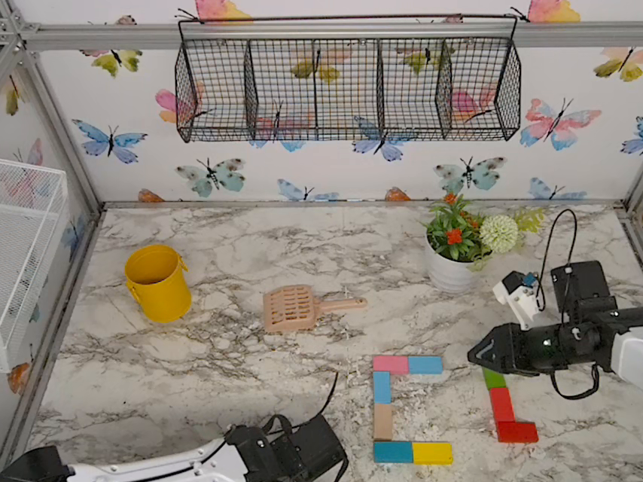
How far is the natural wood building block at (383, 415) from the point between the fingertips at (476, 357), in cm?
18.0
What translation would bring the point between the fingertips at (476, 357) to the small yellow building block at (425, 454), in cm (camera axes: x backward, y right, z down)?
-1.2, -7.6, 15.4
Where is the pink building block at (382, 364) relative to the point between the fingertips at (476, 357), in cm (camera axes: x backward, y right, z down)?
-10.8, -13.6, 3.1
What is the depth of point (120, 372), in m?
0.985
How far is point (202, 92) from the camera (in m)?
1.014
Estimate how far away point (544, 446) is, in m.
0.896
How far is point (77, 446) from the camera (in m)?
0.900
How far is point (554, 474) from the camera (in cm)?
87.0
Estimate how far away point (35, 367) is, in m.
1.042
